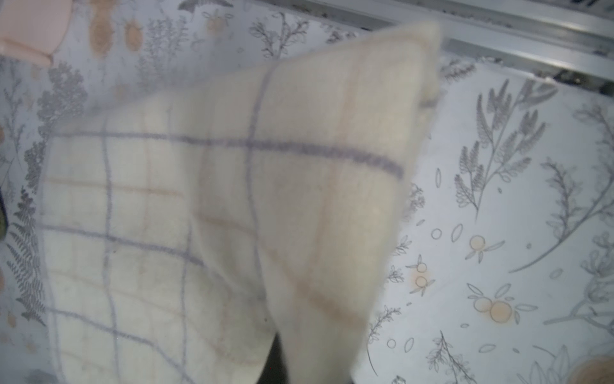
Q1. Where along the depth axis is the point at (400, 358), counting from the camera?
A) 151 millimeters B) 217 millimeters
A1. A

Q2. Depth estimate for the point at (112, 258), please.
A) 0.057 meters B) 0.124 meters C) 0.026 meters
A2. B

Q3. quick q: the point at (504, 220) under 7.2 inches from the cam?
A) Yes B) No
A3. A

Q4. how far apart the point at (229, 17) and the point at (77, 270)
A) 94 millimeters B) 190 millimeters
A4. B

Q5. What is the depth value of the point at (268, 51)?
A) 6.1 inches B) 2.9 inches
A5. A

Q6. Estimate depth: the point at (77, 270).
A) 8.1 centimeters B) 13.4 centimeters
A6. B

